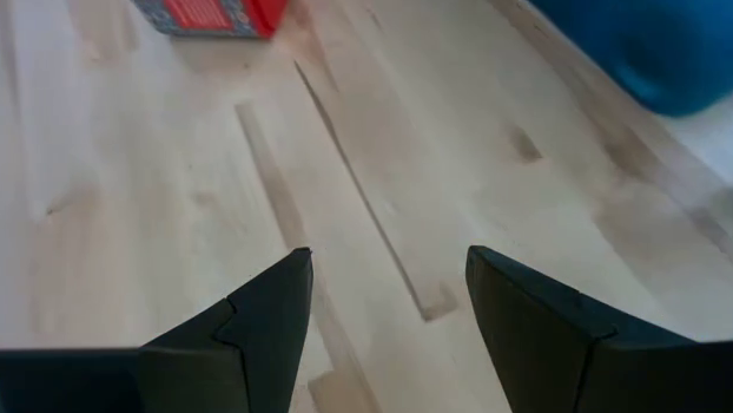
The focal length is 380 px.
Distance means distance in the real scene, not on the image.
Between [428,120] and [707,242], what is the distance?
133 mm

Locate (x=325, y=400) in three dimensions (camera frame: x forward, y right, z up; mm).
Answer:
(161, -17, -81)

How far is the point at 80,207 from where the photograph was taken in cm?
21.3

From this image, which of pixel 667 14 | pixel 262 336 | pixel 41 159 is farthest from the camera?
pixel 41 159

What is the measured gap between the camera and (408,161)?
196 mm

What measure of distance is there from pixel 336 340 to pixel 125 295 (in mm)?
111

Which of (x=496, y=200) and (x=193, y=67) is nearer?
(x=496, y=200)

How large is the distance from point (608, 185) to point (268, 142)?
0.172 m

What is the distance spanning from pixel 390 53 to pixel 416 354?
163 mm

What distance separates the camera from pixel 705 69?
152 millimetres

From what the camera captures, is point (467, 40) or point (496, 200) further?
point (467, 40)

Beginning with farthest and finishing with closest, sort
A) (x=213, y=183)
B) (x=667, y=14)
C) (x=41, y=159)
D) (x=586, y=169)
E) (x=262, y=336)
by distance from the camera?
1. (x=41, y=159)
2. (x=213, y=183)
3. (x=586, y=169)
4. (x=667, y=14)
5. (x=262, y=336)

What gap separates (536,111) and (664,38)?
0.185 feet

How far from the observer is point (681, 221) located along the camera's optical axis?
0.167 metres

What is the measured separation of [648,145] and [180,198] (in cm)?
23.7

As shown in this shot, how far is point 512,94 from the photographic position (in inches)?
7.93

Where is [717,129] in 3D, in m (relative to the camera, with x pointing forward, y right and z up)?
(0.180, 0.164, 0.036)

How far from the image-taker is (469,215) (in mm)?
181

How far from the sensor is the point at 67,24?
10.75 inches

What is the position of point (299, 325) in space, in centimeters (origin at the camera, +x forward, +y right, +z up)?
(9.0, -1.6, -2.8)

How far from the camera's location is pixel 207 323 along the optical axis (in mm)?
64

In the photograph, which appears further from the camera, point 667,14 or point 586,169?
point 586,169

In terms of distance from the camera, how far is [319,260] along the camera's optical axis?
0.602 feet
